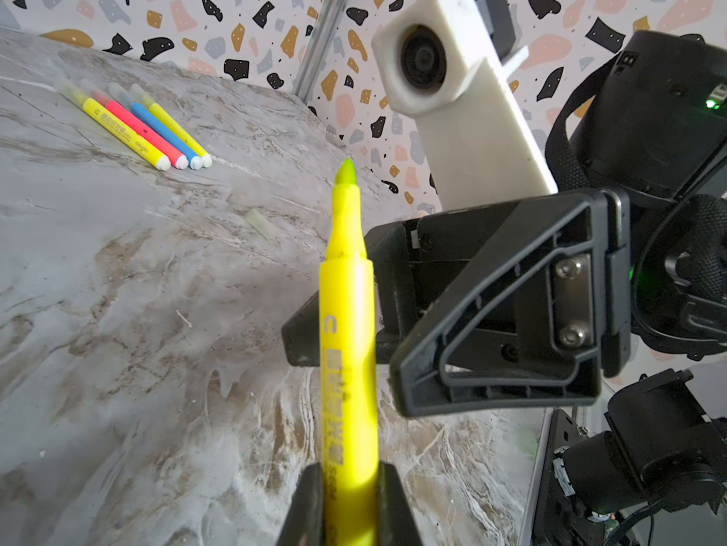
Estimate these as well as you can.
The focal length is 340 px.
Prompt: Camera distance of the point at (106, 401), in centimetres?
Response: 19.5 cm

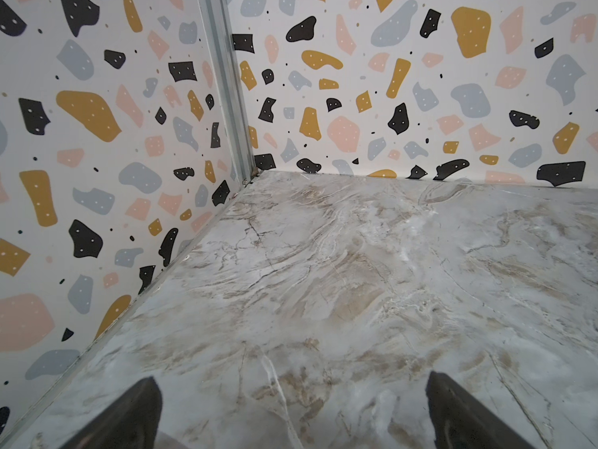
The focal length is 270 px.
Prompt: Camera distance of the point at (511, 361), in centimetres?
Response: 20.3 cm

